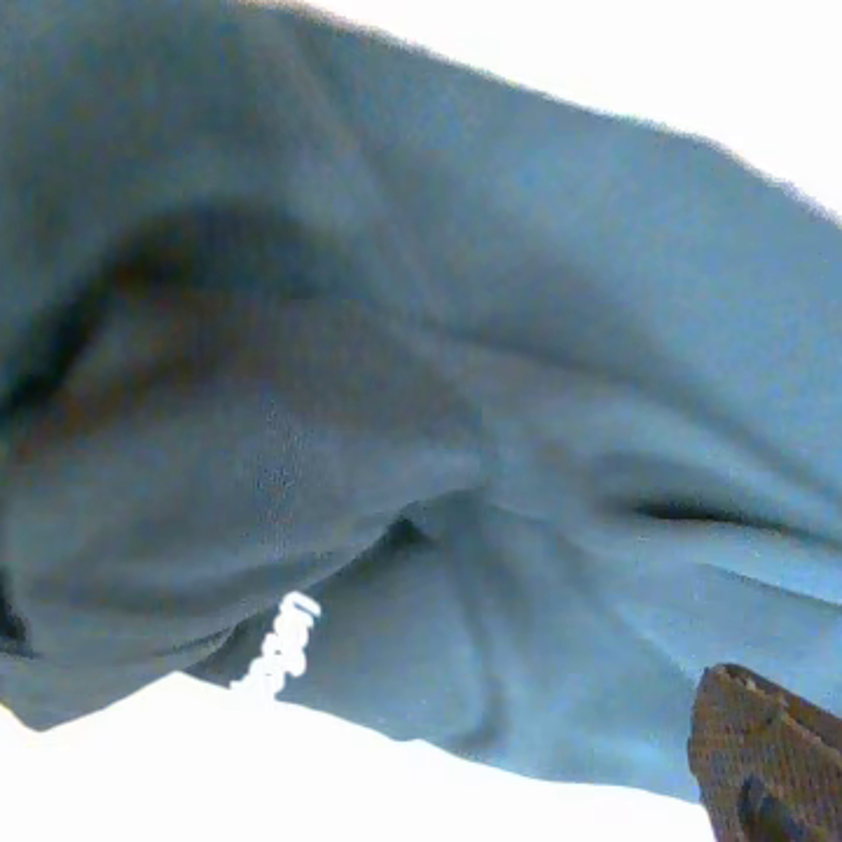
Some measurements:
how far till the fingertips are even with the small white logo at <281, 651>
(Unit: inches)
4.0in
How much should the hand move in the plane normal to the approach direction to point right at the garment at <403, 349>, in inches?
right 0.7in; up 0.1in
Which side would I find the small white logo at <281, 651> on relative to my fingers, left or right?
left
